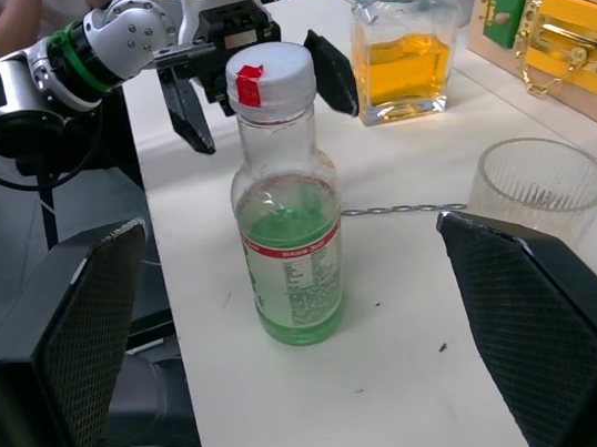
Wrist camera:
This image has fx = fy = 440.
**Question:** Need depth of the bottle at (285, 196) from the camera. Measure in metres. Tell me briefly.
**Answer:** The bottle at (285, 196) appears at a camera distance of 0.225 m.

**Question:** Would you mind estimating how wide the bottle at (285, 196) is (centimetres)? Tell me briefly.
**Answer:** A gripper closing on the bottle at (285, 196) needs an opening of about 5.6 cm.

